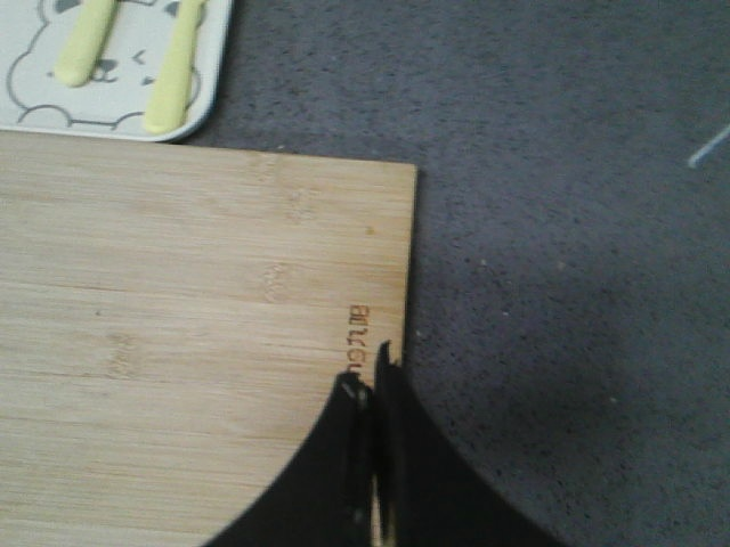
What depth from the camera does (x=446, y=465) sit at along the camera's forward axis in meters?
0.079

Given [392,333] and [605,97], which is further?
[605,97]

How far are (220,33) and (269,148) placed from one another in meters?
0.077

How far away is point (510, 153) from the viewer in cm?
34.0

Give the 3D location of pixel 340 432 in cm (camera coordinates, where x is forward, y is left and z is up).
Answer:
(8.8, 0.3, -2.7)

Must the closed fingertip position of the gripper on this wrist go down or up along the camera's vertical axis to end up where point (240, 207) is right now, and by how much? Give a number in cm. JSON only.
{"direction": "up", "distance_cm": 6.1}

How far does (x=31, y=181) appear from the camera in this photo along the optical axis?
309mm

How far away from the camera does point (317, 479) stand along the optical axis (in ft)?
0.248

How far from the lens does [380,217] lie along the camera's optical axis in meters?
0.308

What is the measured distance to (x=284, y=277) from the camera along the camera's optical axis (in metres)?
0.298

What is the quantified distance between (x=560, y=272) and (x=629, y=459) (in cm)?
10.4

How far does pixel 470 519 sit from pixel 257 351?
233 millimetres

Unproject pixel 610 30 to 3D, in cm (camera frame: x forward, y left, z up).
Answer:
(36.5, -16.1, 14.8)

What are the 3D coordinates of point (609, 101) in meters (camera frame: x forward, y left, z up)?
(0.351, -0.154, 0.098)

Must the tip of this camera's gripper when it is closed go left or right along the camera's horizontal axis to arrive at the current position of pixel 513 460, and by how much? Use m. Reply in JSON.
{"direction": "right", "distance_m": 0.076}

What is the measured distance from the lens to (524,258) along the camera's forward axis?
323 mm

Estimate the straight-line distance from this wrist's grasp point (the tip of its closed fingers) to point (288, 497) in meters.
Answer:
0.046

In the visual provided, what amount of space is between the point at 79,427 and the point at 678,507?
0.996 ft

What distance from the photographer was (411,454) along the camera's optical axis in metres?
0.081

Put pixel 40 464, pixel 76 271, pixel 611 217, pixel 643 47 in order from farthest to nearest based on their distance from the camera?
1. pixel 643 47
2. pixel 611 217
3. pixel 76 271
4. pixel 40 464

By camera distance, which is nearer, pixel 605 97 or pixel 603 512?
pixel 603 512

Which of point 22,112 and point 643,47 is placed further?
point 643,47

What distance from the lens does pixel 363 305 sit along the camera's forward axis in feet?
0.970

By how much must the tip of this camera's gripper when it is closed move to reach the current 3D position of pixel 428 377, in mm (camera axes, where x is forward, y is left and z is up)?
(187, -33, -32)

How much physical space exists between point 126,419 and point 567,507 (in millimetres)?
226

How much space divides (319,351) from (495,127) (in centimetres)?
17.4

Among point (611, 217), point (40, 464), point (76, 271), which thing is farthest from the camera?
point (611, 217)
